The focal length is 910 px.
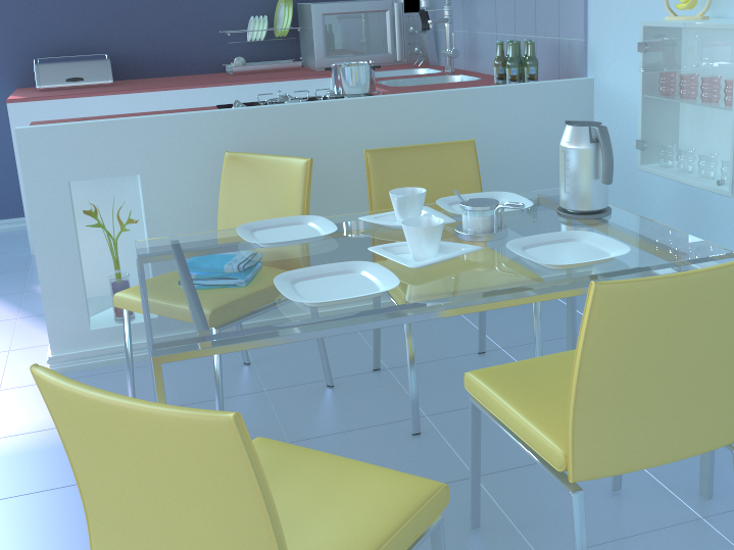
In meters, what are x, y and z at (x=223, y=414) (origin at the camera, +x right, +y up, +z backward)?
(-0.16, -0.16, -1.03)

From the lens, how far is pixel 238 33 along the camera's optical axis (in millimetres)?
4981

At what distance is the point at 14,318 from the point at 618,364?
2.73 metres

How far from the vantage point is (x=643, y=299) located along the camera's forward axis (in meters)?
1.40

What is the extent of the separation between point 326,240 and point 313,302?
498 millimetres

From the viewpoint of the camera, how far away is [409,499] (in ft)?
4.66

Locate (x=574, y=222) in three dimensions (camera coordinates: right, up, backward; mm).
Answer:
(493, 124, -2133)

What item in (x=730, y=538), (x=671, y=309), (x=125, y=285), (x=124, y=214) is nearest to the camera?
(x=671, y=309)

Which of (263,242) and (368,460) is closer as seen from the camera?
(263,242)

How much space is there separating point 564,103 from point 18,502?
2.18 metres

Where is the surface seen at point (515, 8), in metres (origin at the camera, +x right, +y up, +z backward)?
(0.62, 1.12, -3.75)

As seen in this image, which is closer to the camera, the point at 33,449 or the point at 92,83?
the point at 33,449

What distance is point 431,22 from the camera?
13.2 feet

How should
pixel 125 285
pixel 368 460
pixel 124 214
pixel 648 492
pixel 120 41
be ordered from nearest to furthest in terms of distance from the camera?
pixel 648 492 → pixel 368 460 → pixel 125 285 → pixel 124 214 → pixel 120 41

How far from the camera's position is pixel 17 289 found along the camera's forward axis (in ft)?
12.8

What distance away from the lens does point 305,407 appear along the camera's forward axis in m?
2.63

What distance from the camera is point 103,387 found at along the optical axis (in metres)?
2.87

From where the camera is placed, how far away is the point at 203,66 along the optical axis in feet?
16.3

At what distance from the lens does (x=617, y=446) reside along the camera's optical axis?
152 centimetres

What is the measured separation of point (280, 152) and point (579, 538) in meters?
1.81

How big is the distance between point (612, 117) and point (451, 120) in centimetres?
57

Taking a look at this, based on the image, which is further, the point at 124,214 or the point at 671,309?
the point at 124,214

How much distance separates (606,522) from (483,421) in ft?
1.80
